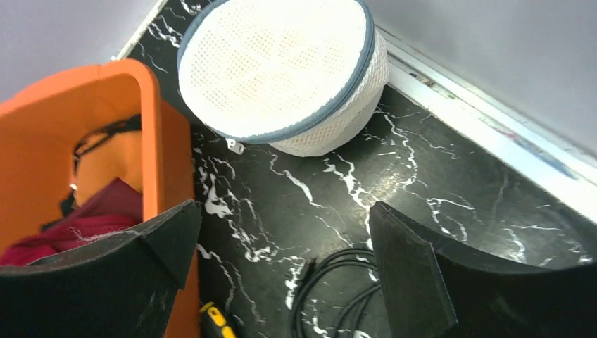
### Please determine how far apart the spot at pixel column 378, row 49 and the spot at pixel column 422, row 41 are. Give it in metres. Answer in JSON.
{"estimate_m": 0.11}

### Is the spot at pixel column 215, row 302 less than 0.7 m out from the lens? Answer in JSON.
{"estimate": true}

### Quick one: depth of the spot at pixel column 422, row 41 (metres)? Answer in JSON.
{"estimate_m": 0.31}

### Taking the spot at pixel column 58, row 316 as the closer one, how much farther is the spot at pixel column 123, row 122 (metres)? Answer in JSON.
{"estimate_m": 0.34}

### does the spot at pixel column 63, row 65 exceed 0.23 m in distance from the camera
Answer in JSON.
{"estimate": true}

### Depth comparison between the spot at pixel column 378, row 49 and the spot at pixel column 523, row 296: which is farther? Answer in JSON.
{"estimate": "spot at pixel column 378, row 49"}

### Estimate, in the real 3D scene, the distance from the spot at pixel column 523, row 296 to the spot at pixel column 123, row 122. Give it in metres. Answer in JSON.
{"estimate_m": 0.45}

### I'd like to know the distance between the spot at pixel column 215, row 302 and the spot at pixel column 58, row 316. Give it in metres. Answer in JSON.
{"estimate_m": 0.32}

